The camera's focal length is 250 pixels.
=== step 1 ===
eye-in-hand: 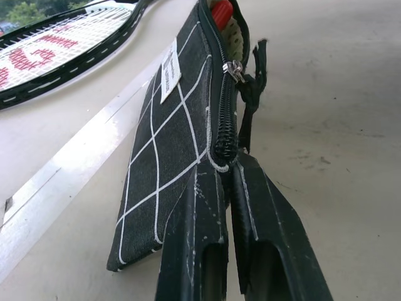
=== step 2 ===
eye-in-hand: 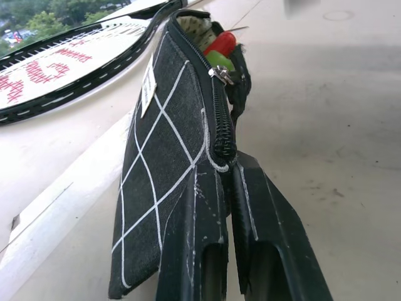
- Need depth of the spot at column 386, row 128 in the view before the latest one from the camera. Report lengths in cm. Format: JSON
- {"result_cm": 18.1}
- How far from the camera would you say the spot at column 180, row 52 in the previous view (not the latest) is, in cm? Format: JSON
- {"result_cm": 17.4}
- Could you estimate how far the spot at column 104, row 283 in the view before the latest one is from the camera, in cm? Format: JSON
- {"result_cm": 14.1}
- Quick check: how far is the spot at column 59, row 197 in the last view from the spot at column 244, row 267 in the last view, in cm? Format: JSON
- {"result_cm": 19.9}
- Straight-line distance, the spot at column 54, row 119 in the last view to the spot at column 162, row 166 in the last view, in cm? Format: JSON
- {"result_cm": 24.0}
